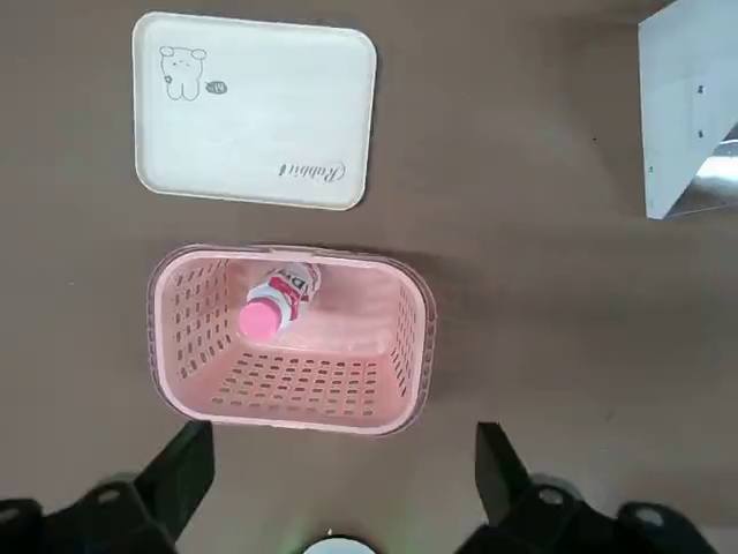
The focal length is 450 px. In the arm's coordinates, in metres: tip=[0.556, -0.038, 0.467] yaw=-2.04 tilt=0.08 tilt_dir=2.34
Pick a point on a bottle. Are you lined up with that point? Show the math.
Bottle: at (275, 302)
Going straight down, the gripper lands at: (376, 271)
Offset right in the picture ≈ -0.098 m
Offset up in the picture ≈ -0.027 m
Picture right, in the arm's axes = (cos(yaw), sin(yaw)) = (cos(-2.04), sin(-2.04)) = (-0.452, -0.892)
Picture up, in the arm's axes = (-sin(yaw), cos(yaw)) = (0.892, -0.452)
Move = offset right × picture right + offset up × picture up = -0.098 × (-0.452, -0.892) + (-0.027) × (0.892, -0.452) = (0.020, 0.100) m
New position = tip + move = (0.556, -0.038) + (0.020, 0.100) = (0.576, 0.062) m
Distance to move = √(0.020² + 0.100²) = 0.102 m
Lined up (within 0.02 m)? 0.102 ≥ 0.02, so no
